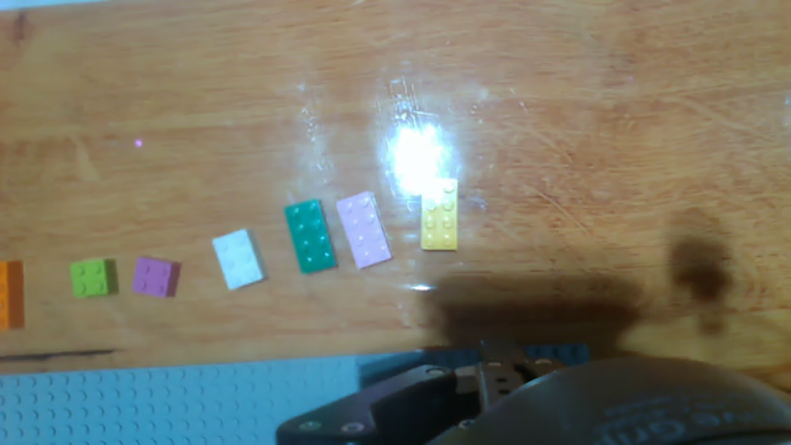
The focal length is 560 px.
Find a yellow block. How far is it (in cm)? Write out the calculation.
Location: (440, 193)
Edge pixels: (439, 178), (439, 250)
Size in pixels = 250 - 178 = 72 px
True size ~ 3.2 cm
Depth = focal length * true size / size in pixels = 560 * 3.2 / 72 = 24.9 cm
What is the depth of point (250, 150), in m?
0.26
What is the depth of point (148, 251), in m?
0.26
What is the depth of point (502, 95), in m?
0.26
